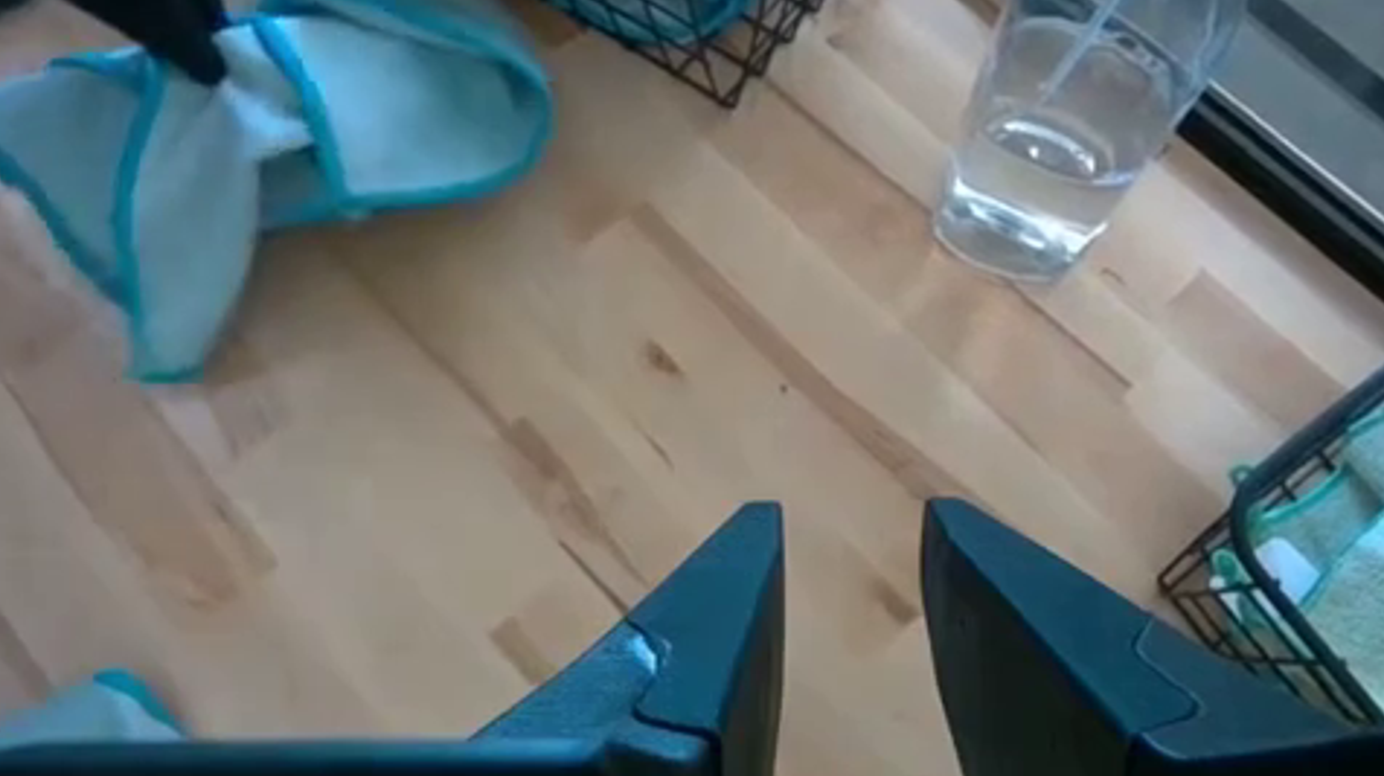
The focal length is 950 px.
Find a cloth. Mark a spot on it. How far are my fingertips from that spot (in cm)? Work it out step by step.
Where the fingertips would meet: at (879, 548), depth ≈ 10.9 cm
Cloth: at (373, 114), depth ≈ 39.1 cm
Ahead = object depth − fingertip depth = 39.1 − 10.9 = 28.2 cm
Right of the fingertips ≈ -18.2 cm
Down from the fingertips ≈ -13.2 cm
Distance = √(ahead² + right² + down²) = √(28.2² + (-18.2)² + (-13.2)²) = 36.1 cm
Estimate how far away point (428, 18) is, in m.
0.40
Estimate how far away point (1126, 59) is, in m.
0.32
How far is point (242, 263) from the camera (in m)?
0.39
